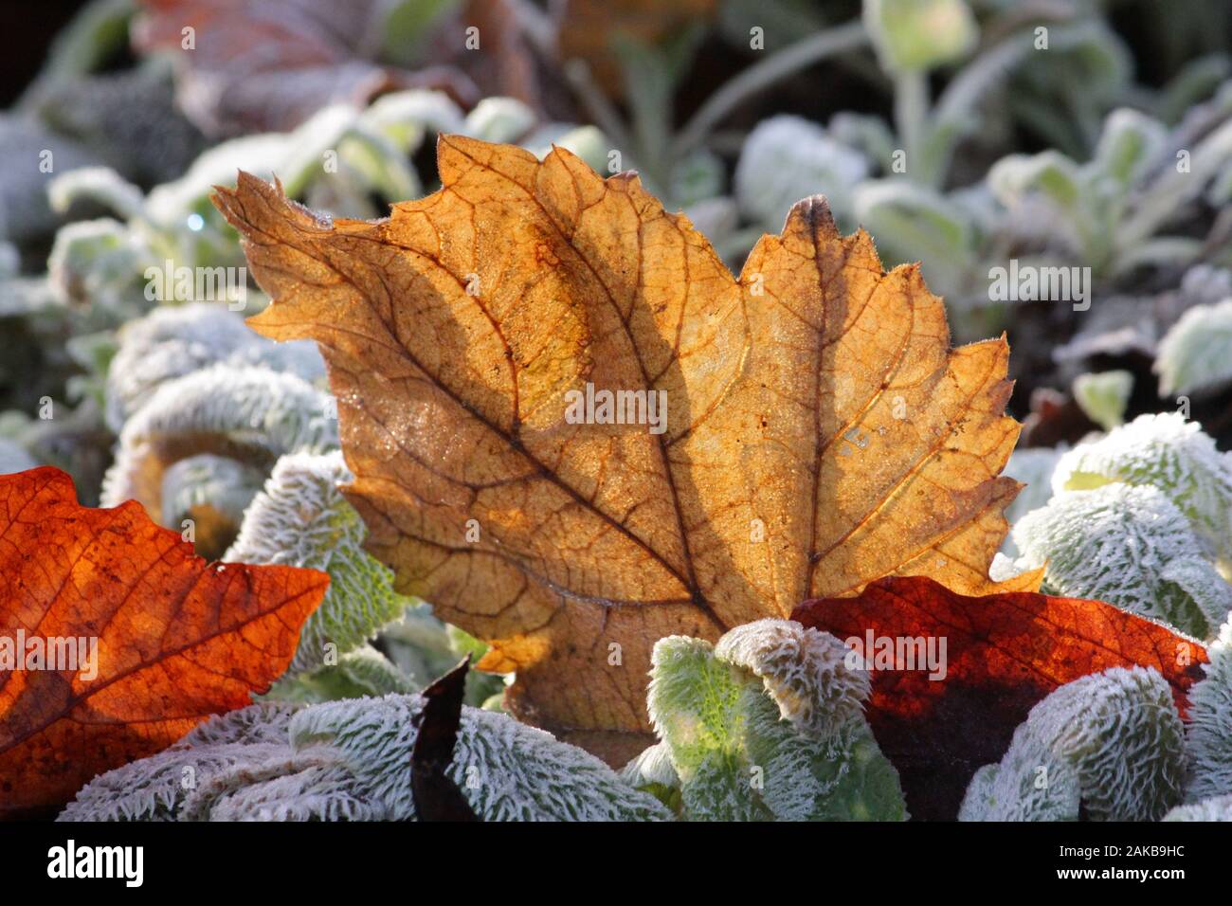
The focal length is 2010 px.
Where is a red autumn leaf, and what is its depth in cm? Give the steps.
Position in the image: (985, 672)
Opposite edges: (874, 687), (1195, 643)
Apparent span = √((1195 - 874)² + (687 - 643)²) = 324 px
True span ≈ 3.7 cm
Distance = focal length × true span / apparent span = 2010 × 3.7 / 324 = 23.0 cm
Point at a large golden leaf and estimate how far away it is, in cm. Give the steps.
Position in the image: (629, 507)
Opposite edges: (254, 322), (999, 513)
Apparent span = √((999 - 254)² + (513 - 322)²) = 769 px
True span ≈ 9.2 cm
Distance = focal length × true span / apparent span = 2010 × 9.2 / 769 = 24.0 cm
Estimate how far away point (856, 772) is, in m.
0.23
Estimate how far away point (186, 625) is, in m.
0.23
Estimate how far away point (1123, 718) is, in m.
0.22
